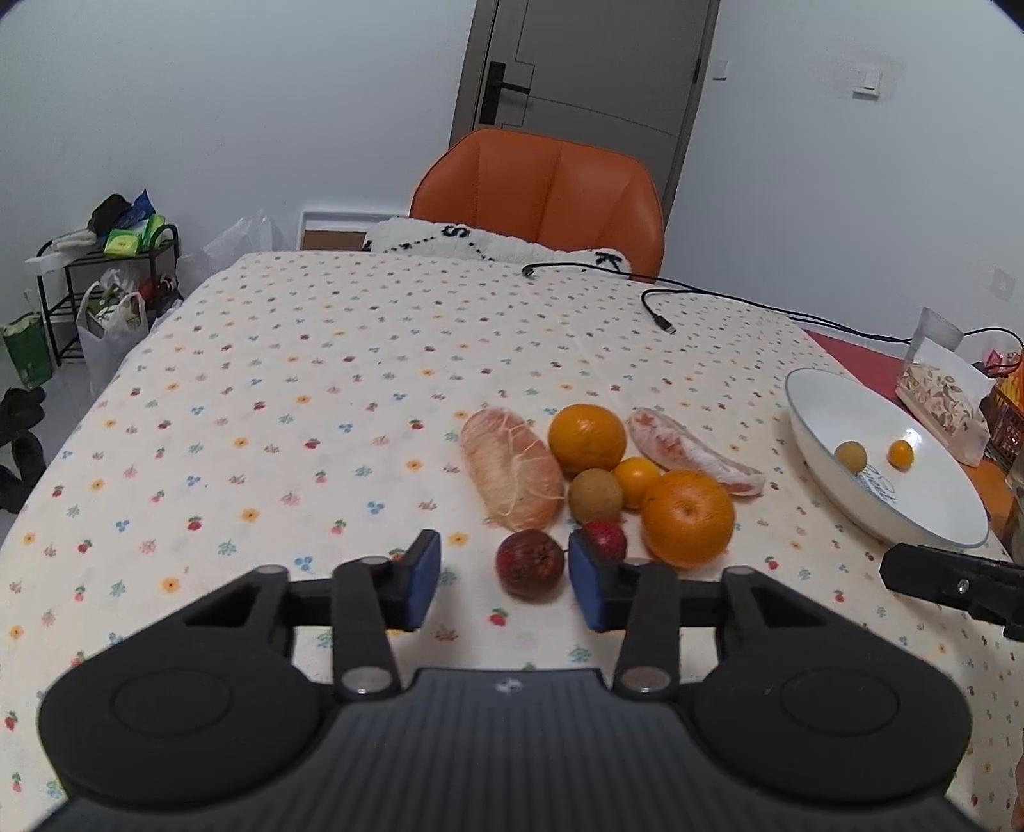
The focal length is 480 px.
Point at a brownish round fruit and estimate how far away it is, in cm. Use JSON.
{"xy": [531, 561], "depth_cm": 16.4}
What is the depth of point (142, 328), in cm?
116.4
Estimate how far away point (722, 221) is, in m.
1.366
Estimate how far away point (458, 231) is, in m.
0.774
